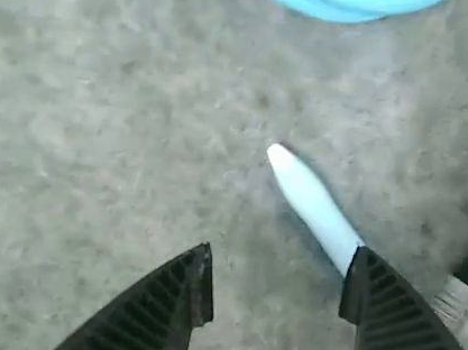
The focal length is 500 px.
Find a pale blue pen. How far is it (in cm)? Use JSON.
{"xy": [306, 194], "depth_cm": 15.3}
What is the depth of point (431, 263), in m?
0.17
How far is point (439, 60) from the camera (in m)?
0.15
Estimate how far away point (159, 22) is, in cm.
13.3
